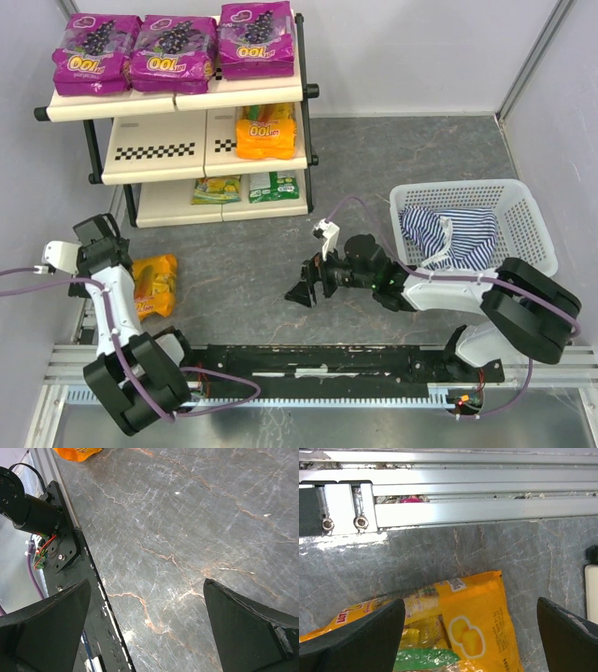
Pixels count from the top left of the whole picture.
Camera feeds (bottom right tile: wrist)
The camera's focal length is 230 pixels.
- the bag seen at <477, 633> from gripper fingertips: 3cm
